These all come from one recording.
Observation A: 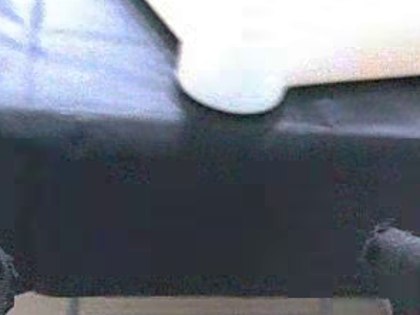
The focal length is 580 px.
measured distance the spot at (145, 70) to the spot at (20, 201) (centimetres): 9.1
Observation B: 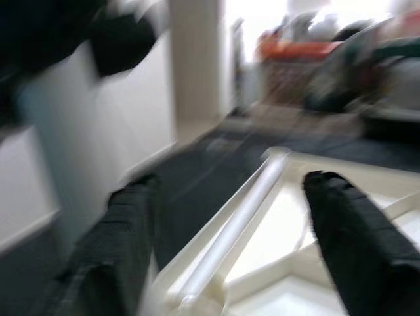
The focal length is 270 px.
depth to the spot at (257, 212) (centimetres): 43.2
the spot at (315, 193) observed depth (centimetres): 9.0
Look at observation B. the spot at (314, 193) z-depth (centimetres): 9.1
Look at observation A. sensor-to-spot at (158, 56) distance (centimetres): 31.2
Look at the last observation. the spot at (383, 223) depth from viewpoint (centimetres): 6.8
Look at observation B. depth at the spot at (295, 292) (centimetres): 29.6
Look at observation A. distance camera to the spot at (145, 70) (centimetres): 29.9
